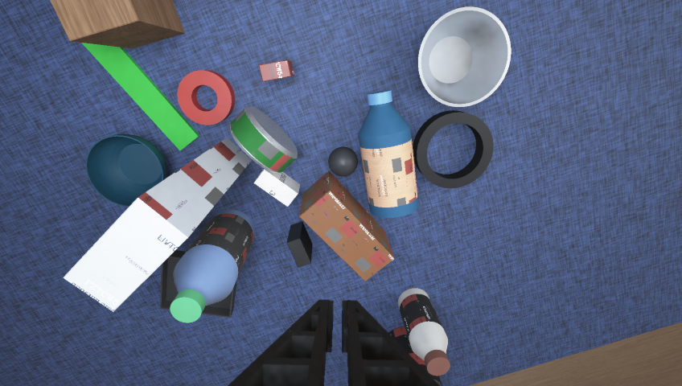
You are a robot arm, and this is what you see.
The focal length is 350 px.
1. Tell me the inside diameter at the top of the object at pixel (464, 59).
10.0 centimeters.
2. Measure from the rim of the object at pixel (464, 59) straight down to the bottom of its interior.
4.6 centimeters.
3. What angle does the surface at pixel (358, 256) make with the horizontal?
0°.
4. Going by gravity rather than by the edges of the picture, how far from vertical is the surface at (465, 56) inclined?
90°.
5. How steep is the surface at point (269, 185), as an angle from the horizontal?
0°.
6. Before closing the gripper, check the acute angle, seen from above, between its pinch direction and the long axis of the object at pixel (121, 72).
53°.
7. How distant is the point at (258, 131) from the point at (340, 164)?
11.4 centimeters.
